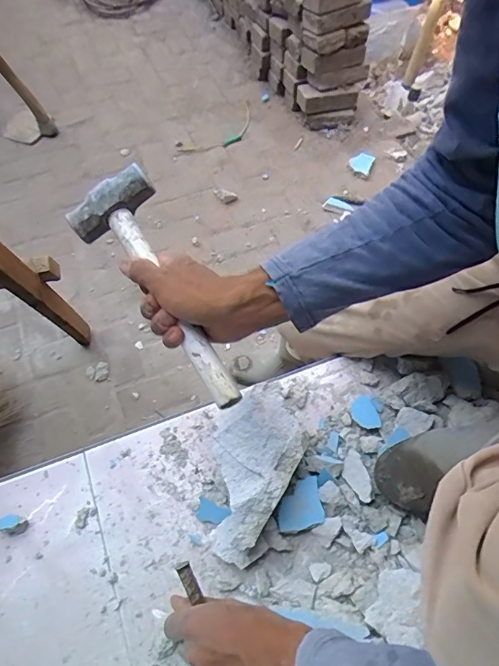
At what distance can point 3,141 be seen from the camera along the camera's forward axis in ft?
6.76

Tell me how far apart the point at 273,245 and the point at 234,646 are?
4.380 ft

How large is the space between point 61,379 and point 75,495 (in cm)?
80.6

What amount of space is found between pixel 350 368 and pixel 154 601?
419 millimetres

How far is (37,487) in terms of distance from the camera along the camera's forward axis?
62.4 centimetres

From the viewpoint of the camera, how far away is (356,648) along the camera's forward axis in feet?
1.19

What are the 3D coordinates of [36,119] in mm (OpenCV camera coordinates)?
(-961, -961, 2041)

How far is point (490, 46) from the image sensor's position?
28.4 centimetres

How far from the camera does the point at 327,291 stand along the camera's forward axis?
404 mm

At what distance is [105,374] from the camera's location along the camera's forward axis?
134.2 cm

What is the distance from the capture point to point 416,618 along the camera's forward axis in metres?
0.48

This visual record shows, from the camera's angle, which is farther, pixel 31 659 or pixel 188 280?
pixel 31 659

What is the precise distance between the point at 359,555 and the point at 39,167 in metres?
1.94

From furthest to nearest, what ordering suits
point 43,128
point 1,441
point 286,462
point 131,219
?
point 43,128
point 1,441
point 286,462
point 131,219

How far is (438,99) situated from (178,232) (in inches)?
58.30

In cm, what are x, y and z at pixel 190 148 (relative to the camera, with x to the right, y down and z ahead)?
(-24.2, -75.5, 187.5)

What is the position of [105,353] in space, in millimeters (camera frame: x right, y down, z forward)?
(-445, 62, 1381)

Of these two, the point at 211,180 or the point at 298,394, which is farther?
the point at 211,180

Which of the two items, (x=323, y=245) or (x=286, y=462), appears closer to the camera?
(x=323, y=245)

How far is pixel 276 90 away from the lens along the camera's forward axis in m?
2.01

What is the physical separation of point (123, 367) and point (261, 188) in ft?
2.84

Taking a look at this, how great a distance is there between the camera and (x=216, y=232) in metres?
1.61

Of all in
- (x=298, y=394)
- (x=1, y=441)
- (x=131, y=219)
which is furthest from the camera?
(x=1, y=441)
